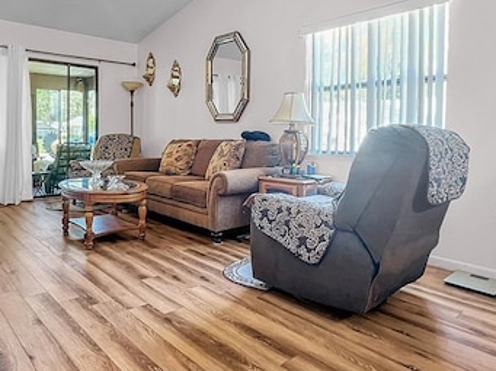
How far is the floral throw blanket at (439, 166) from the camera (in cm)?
179.7
